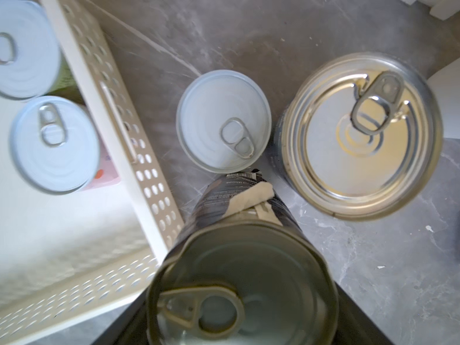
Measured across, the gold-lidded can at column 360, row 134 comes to 3in.
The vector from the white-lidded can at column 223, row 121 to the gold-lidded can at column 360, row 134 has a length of 4in.
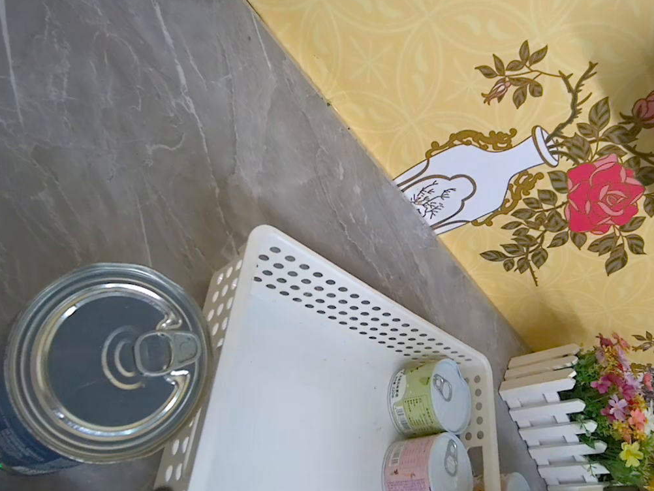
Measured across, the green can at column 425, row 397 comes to 4in.
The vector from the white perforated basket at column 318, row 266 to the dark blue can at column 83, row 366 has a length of 8in.
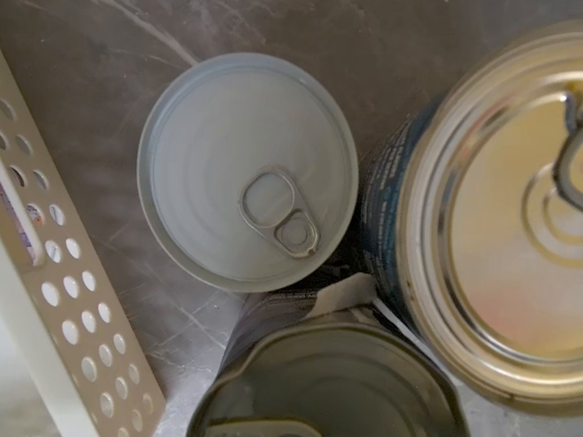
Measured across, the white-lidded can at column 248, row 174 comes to 3in.
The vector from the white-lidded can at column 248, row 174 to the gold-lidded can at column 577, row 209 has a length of 4in.
